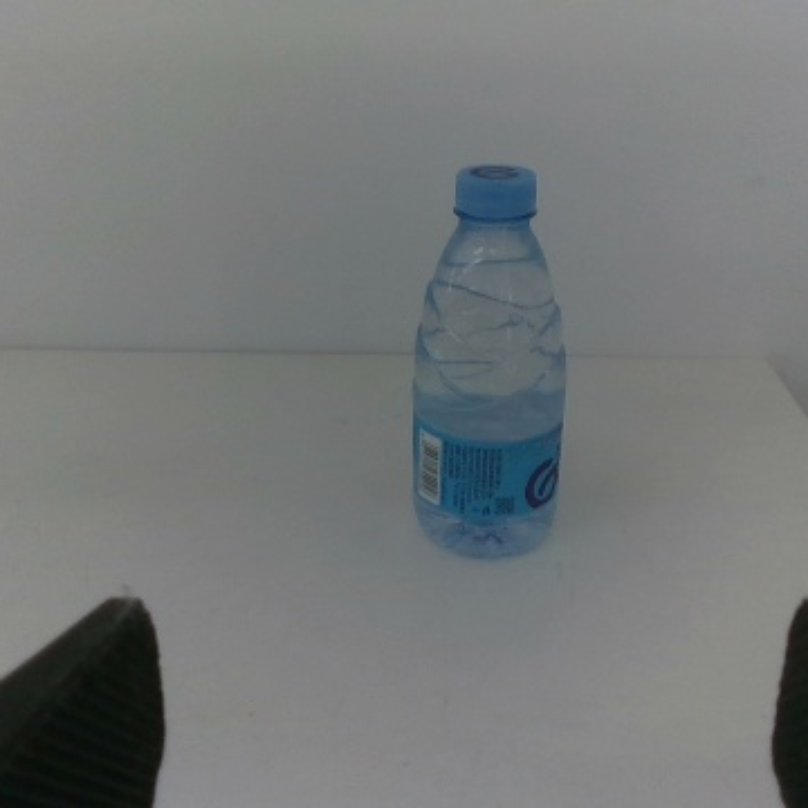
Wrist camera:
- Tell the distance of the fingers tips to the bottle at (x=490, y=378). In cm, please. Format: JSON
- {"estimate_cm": 29.4}
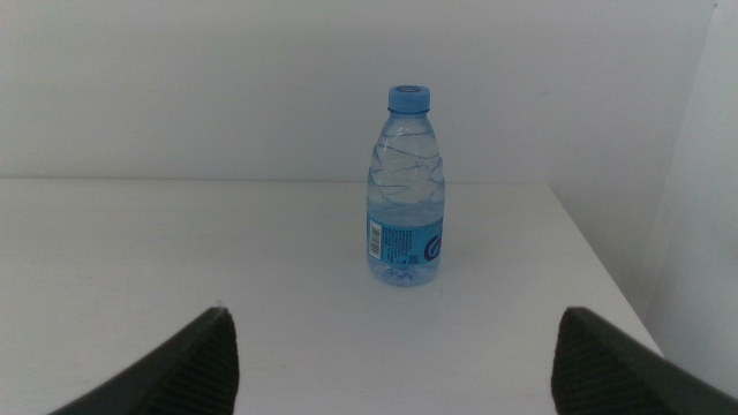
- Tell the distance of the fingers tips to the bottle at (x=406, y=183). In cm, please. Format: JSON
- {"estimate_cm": 29.3}
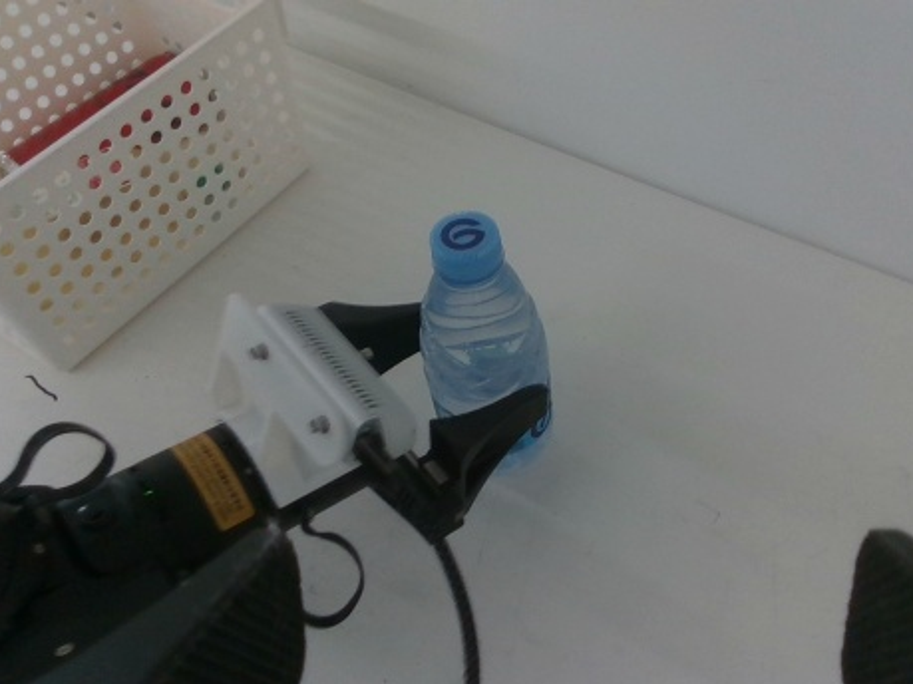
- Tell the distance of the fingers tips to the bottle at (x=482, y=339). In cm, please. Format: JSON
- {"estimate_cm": 30.2}
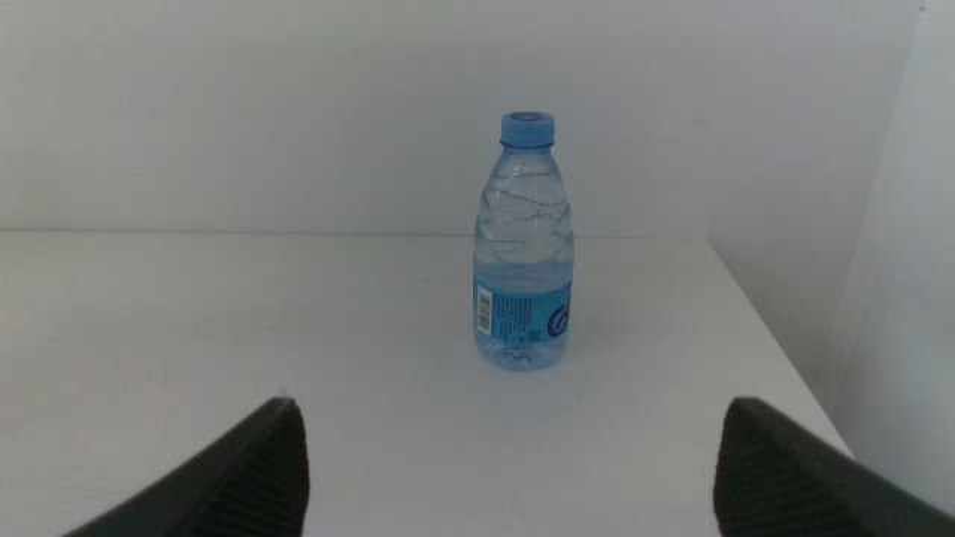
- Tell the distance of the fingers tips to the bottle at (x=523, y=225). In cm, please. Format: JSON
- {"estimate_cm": 29.4}
